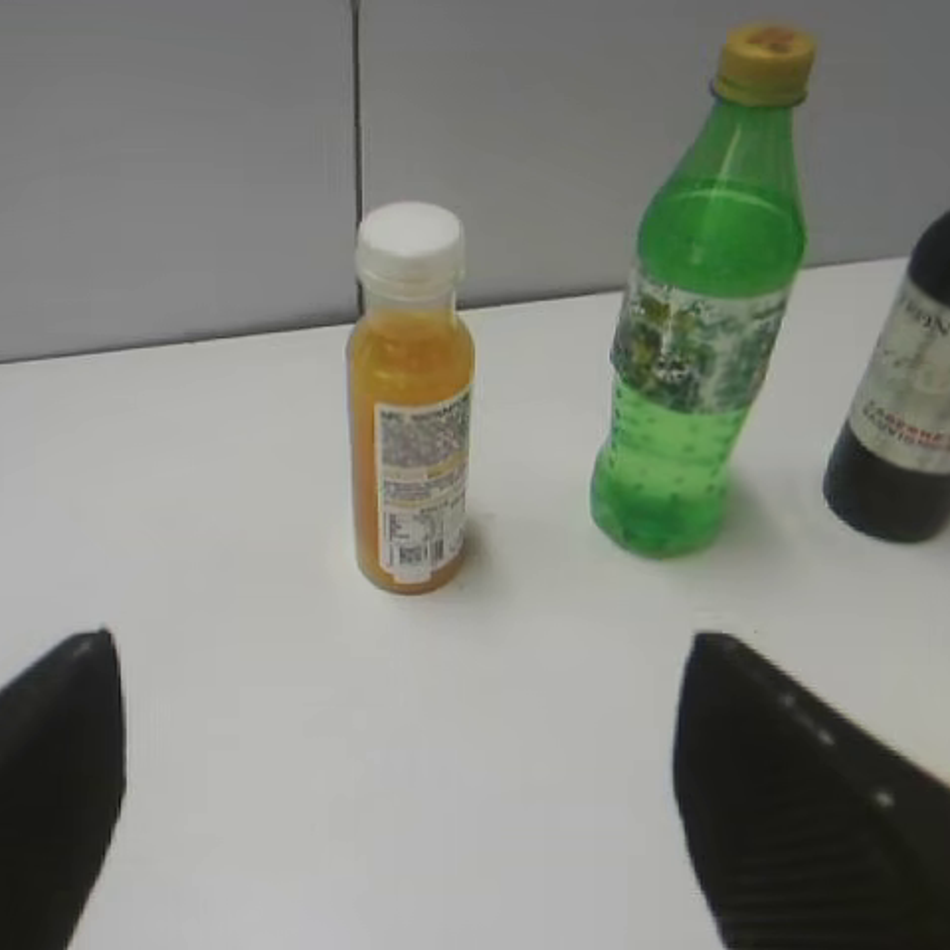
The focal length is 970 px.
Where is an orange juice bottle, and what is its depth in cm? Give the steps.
Pixel: (410, 351)
Edges: (349, 397), (470, 397)
Apparent span = 470 - 349 = 121 px
Actual span ≈ 4.7 cm
Distance from the camera = focal length × actual span / apparent span = 970 × 4.7 / 121 = 37.7 cm
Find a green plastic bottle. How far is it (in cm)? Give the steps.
Pixel: (723, 226)
Edges: (636, 267), (782, 311)
Apparent span = √((782 - 636)² + (311 - 267)²) = 152 px
Actual span ≈ 5.5 cm
Distance from the camera = focal length × actual span / apparent span = 970 × 5.5 / 152 = 35.1 cm
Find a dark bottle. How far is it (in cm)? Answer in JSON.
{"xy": [931, 404], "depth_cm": 40.6}
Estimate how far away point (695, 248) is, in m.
0.346
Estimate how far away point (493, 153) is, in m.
0.541
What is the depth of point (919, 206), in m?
0.633
